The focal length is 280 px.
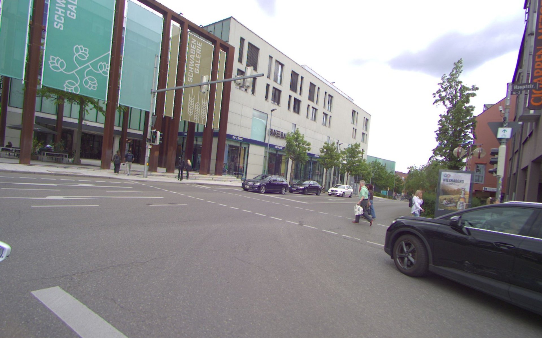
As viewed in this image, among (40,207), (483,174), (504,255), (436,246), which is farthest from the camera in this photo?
(483,174)

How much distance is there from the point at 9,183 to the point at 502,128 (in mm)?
16252

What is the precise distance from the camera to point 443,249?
4691 millimetres

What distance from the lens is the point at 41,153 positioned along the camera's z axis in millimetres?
25695

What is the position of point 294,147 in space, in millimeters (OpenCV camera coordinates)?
(2706, -3376, 33383)

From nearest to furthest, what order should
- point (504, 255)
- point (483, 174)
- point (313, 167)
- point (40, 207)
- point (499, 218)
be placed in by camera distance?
point (504, 255) < point (499, 218) < point (40, 207) < point (483, 174) < point (313, 167)

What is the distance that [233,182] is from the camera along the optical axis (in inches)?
1089

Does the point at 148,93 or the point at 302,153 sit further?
the point at 302,153

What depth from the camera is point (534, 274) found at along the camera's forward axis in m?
3.62

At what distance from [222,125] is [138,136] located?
17101 mm

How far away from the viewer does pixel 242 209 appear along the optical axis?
11.0 metres

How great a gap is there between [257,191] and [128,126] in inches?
1034

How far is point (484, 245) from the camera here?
4124 mm

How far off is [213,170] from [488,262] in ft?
94.6

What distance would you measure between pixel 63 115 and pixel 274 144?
2445 centimetres

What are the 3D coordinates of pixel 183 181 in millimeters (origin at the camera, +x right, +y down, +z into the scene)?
(-6622, 334, 20837)

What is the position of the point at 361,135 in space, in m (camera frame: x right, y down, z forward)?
(20.58, -9.10, 64.51)

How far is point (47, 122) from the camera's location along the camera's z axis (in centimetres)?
3019

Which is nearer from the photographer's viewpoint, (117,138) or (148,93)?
(148,93)

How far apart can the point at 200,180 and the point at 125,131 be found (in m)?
17.6

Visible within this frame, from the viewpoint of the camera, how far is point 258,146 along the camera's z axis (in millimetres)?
35895

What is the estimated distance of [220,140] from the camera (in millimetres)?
27930

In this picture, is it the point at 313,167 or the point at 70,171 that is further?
the point at 313,167
